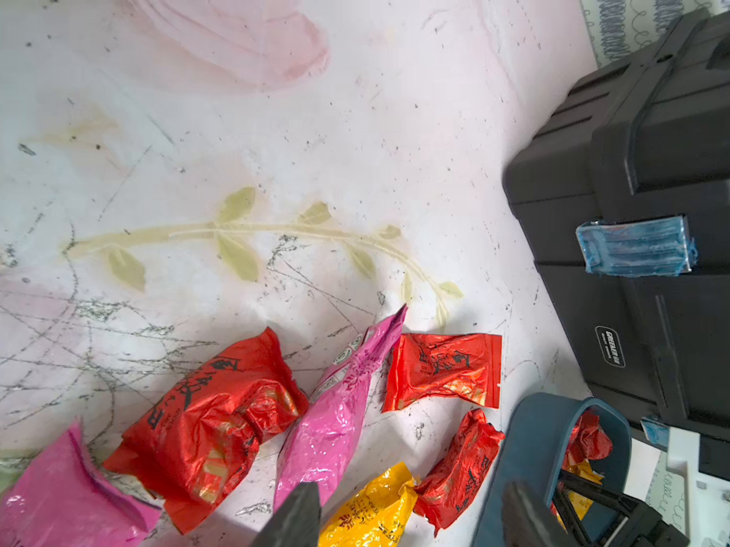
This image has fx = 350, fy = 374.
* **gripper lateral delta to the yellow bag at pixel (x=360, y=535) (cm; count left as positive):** 3.2
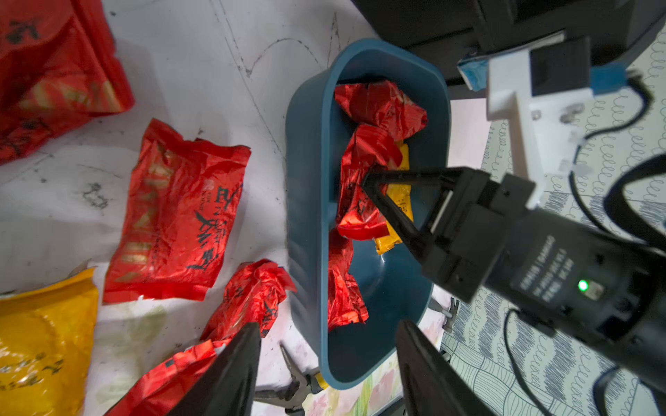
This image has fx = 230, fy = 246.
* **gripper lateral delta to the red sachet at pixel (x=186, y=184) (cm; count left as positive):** 7.7
